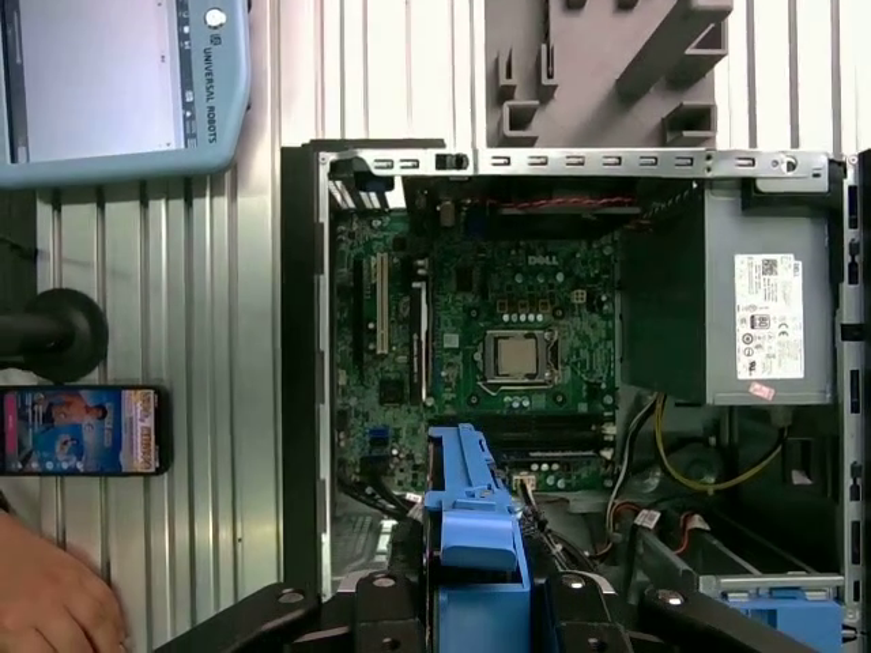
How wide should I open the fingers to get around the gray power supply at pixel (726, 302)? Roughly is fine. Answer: The physical width of the gray power supply at pixel (726, 302) comes out to 160mm.
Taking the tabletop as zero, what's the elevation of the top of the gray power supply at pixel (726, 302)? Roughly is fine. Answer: Measured up from the tabletop, the highest point of the gray power supply at pixel (726, 302) is at 160mm.
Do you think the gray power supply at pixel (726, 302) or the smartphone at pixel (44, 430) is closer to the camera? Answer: Between the gray power supply at pixel (726, 302) and the smartphone at pixel (44, 430), the one that comes first in depth is the gray power supply.
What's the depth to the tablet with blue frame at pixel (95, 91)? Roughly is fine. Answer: The z-distance from the camera to the tablet with blue frame at pixel (95, 91) is 454mm.
